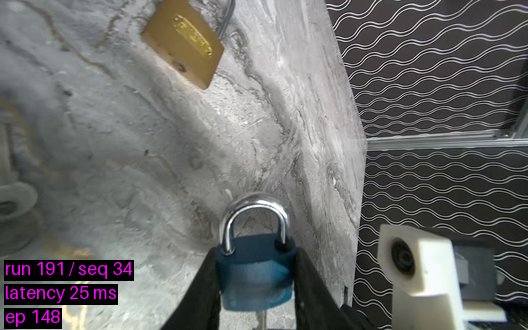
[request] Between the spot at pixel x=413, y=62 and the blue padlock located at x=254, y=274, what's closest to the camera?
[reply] The blue padlock located at x=254, y=274 sits closer.
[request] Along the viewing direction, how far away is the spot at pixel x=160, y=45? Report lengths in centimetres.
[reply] Approximately 13.4 centimetres.
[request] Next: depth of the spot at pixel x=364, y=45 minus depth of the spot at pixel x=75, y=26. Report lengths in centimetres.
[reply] 40.1 centimetres, approximately.
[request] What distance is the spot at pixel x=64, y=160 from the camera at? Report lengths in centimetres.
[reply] Somewhere near 10.4 centimetres.
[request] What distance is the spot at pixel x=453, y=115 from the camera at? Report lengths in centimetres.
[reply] Somewhere near 58.7 centimetres.
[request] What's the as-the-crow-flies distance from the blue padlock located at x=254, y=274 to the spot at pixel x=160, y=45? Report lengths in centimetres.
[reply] I'd say 15.1 centimetres.
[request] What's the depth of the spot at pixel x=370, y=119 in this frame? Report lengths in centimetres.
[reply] Roughly 70.6 centimetres from the viewpoint.
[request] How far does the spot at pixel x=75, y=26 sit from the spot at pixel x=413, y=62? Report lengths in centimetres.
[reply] Around 68.4 centimetres, point to point.
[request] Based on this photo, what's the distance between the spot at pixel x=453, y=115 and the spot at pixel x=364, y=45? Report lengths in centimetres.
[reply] ~37.7 centimetres
